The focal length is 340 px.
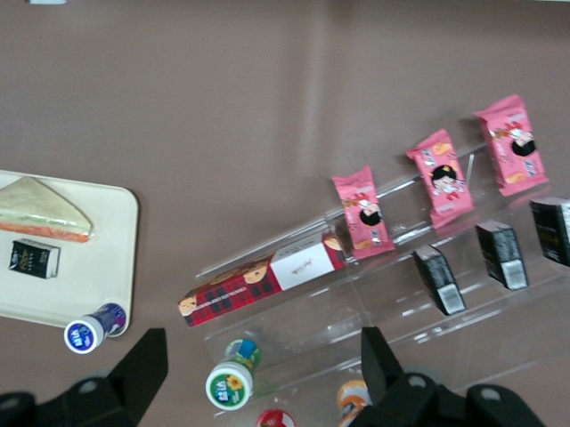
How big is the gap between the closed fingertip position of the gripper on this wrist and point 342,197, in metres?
0.34

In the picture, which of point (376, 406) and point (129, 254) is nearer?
point (376, 406)

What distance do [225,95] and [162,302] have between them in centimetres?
36.7

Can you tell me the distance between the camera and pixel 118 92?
1.856ft

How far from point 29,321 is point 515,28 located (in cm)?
93.9

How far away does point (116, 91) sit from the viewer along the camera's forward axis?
0.57 m

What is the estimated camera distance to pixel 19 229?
542 millimetres

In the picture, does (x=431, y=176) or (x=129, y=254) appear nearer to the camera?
(x=431, y=176)

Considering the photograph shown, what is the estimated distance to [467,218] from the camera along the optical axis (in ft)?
1.68

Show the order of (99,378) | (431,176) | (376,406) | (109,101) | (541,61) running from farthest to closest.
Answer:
(109,101) → (541,61) → (431,176) → (99,378) → (376,406)

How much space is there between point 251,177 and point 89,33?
0.36 metres

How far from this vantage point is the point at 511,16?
0.48 m

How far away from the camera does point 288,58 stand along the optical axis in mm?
527

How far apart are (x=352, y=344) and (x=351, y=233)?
204 millimetres

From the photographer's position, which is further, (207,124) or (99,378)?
(207,124)

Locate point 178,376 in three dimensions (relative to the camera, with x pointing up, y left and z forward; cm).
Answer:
(-28.9, 19.6, 60.5)

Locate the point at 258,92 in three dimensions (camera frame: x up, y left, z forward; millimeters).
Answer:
(192, 48, 538)

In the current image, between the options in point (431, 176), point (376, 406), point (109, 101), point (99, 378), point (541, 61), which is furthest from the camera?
point (109, 101)

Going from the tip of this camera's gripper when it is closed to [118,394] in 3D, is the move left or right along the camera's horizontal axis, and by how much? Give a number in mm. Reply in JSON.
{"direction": "left", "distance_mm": 41}

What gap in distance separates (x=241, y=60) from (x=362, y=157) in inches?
9.61

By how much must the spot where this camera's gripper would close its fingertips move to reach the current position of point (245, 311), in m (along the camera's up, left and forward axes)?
(-0.111, 0.063, 0.419)

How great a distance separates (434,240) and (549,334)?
22.9cm

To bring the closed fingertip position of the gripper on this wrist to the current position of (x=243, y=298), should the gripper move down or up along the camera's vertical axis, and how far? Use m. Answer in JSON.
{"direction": "down", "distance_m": 0.060}

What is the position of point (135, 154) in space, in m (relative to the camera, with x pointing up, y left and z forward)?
(0.100, 0.257, 0.573)

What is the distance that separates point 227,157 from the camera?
1.820ft

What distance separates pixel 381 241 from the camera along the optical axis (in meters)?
0.47

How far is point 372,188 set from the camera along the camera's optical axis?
467mm
